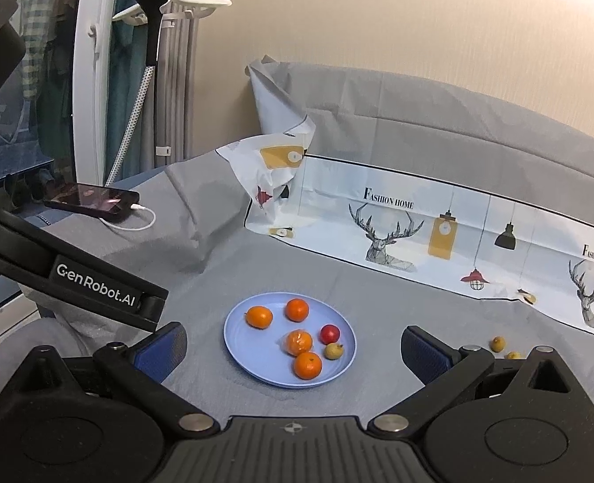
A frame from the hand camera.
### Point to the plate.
(249, 359)

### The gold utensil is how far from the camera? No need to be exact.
Not in the image.

